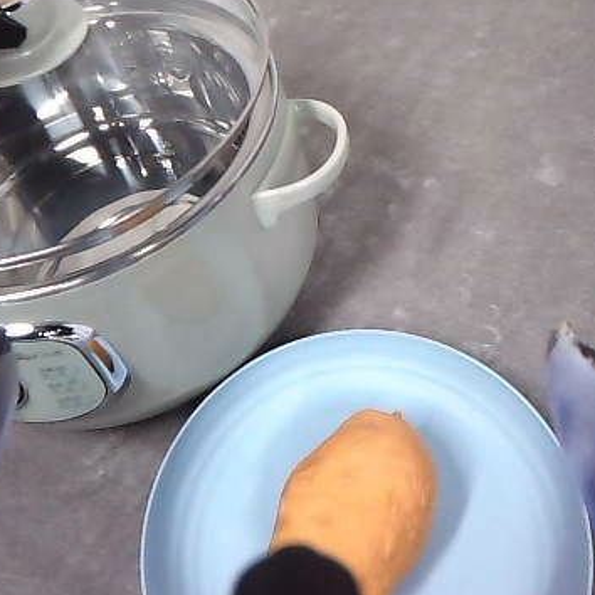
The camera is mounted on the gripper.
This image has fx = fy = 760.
shift to point the fingers at the smooth golden-brown potato at (357,501):
0.031 m right and 0.156 m down
remaining TCP advance to the smooth golden-brown potato at (357,501):
0.133 m
